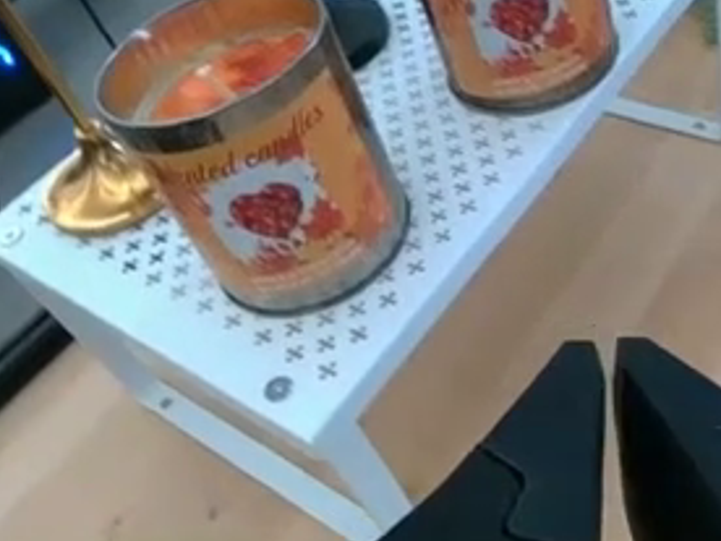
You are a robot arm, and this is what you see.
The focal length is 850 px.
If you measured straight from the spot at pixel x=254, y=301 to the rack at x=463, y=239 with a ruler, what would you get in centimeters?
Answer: 8 centimetres.
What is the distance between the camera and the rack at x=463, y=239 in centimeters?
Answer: 30 centimetres.
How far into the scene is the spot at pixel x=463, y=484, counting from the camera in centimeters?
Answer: 7 centimetres.
